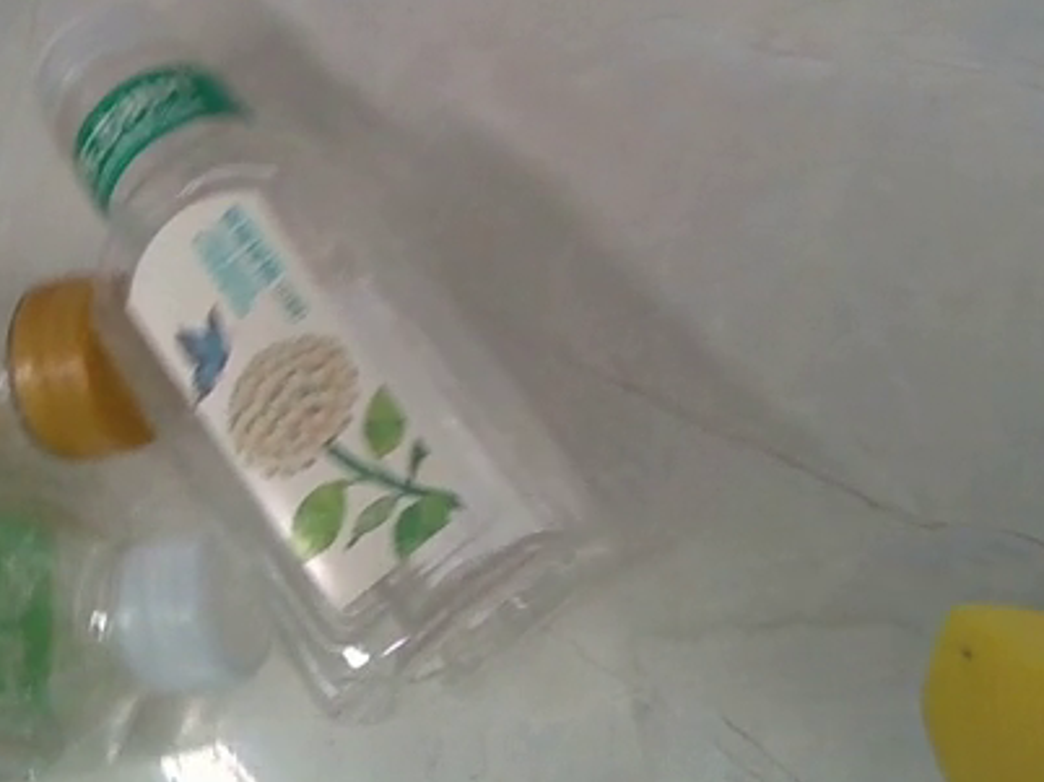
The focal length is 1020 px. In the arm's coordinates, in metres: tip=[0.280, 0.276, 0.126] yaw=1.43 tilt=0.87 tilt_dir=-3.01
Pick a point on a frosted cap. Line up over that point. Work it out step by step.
Frosted cap: at (188, 630)
Where the gripper would land: (597, 671)
Offset right in the picture ≈ -0.067 m
Offset up in the picture ≈ 0.008 m
Picture right, in the arm's axes = (cos(yaw), sin(yaw)) = (cos(1.43), sin(1.43)) = (0.140, 0.990)
Picture up, in the arm's axes = (-sin(yaw), cos(yaw)) = (-0.990, 0.140)
Move = offset right × picture right + offset up × picture up = -0.067 × (0.140, 0.990) + 0.008 × (-0.990, 0.140) = (-0.017, -0.065) m
New position = tip + move = (0.280, 0.276) + (-0.017, -0.065) = (0.263, 0.211) m
Distance to move = √((-0.017)² + (-0.065)²) = 0.067 m
Already lined up (within 0.02 m)? 0.067 ≥ 0.02, so no
